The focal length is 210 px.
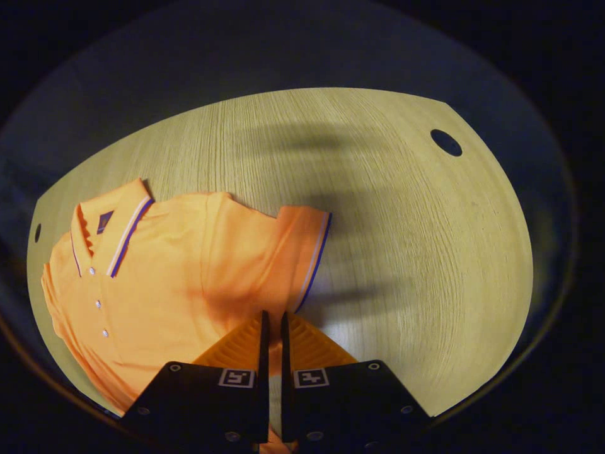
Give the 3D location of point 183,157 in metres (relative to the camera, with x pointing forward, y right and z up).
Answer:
(0.193, -0.135, 0.095)

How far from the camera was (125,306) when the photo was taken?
0.13 m

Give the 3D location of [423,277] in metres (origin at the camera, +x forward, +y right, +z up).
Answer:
(0.149, 0.107, -0.047)

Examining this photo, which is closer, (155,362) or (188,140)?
(155,362)

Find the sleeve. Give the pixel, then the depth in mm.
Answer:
(304, 252), 148 mm

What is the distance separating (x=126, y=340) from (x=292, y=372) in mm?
198

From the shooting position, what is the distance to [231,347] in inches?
3.31

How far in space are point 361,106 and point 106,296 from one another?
420mm

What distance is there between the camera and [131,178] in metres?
0.19

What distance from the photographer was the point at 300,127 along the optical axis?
204mm

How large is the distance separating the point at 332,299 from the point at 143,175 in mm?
262

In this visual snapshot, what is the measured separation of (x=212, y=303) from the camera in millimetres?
133

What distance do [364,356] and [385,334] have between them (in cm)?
2.6

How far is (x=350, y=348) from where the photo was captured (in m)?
0.13

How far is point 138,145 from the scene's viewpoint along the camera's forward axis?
20.6 centimetres

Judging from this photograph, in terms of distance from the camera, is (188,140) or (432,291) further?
(188,140)

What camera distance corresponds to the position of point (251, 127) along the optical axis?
0.20 meters

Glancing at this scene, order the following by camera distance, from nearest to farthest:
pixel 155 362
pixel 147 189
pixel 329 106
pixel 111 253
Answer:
pixel 155 362 < pixel 111 253 < pixel 147 189 < pixel 329 106
